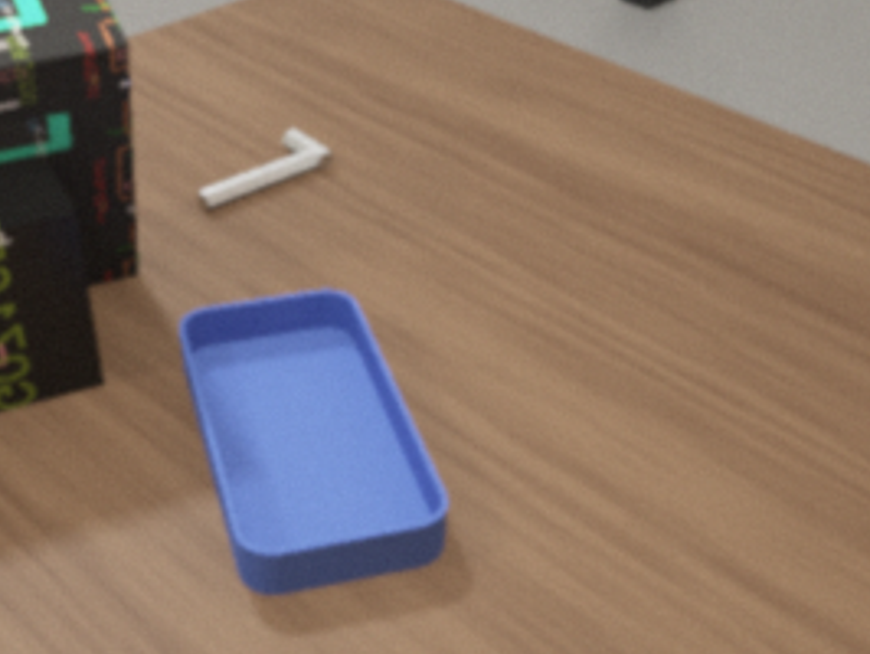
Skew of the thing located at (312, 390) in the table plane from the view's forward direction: 19°
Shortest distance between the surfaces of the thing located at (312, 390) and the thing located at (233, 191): 88mm
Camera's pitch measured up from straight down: 54°
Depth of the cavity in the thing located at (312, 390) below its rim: 15mm
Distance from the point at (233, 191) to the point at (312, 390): 130mm
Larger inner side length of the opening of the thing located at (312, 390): 118mm
